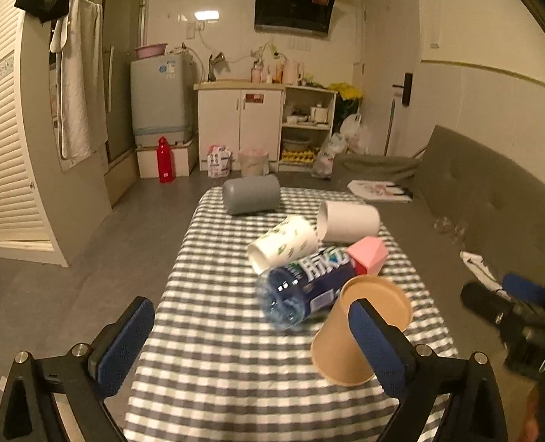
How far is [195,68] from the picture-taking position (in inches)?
72.53

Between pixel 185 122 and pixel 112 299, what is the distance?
146.3cm

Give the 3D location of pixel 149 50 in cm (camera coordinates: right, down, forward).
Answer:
(-95.5, -142.7, 137.5)

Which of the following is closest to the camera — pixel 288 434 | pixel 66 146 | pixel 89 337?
pixel 288 434

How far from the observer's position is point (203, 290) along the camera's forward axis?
0.29 m

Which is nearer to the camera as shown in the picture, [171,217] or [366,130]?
[171,217]

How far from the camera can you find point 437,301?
1.795 ft

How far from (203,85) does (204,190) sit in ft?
2.91

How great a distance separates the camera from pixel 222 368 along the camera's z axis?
7.85 inches

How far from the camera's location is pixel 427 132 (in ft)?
3.94

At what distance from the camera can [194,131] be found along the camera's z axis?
6.368ft

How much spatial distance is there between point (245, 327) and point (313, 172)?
1965mm

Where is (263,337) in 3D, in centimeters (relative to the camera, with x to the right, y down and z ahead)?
(-0.8, 12.9, 24.0)

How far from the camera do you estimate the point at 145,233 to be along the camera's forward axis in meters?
1.20

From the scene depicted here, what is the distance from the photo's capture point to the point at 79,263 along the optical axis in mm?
908

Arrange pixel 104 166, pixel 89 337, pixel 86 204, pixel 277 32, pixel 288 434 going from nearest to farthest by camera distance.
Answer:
pixel 288 434 < pixel 89 337 < pixel 86 204 < pixel 104 166 < pixel 277 32

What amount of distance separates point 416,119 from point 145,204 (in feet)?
6.39

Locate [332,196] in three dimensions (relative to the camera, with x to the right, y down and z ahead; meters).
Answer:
(0.150, -0.062, 0.580)

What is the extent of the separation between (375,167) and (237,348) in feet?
4.09

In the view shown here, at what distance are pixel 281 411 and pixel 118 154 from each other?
191.5 cm

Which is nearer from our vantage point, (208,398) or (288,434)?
(288,434)

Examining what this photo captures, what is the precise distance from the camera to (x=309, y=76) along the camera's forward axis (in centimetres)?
201.7

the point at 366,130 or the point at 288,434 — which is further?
the point at 366,130
